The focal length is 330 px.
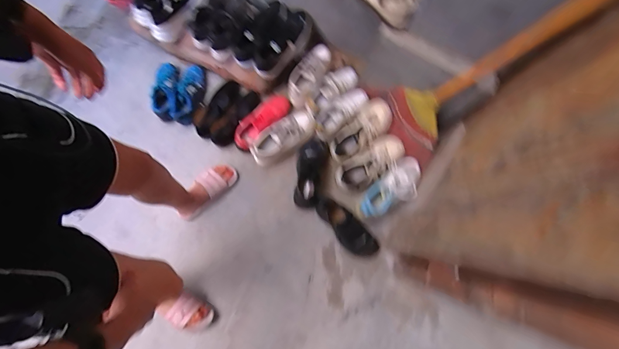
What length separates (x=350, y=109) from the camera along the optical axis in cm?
109.5

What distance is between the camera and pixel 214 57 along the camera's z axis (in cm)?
113.5

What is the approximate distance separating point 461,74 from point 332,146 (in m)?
0.44

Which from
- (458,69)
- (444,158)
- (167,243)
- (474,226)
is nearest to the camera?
(474,226)

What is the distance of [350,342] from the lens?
1032mm

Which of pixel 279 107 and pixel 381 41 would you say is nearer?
pixel 381 41

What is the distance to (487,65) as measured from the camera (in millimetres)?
863

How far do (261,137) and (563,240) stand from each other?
0.89 meters

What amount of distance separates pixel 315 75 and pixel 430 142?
17.90 inches

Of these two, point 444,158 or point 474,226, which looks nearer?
point 474,226

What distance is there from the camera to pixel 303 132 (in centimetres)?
113.7

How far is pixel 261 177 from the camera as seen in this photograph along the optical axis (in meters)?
1.16

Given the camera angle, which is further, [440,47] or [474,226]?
[440,47]

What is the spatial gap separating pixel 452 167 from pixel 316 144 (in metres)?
0.44

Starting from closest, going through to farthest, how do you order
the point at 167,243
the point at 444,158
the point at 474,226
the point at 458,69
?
1. the point at 474,226
2. the point at 458,69
3. the point at 444,158
4. the point at 167,243

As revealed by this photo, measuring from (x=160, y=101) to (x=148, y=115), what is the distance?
0.12m

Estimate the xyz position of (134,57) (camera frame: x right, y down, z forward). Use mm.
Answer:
(-709, -472, 1325)

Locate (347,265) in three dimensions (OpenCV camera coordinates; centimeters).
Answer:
(12.6, 30.0, 108.0)

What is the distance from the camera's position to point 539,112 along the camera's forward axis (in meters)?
0.62

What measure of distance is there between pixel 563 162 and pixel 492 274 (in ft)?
0.67

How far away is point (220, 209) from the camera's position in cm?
114.8

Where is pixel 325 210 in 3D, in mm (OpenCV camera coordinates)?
(52, 121, 1098)

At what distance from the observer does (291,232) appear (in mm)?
1117
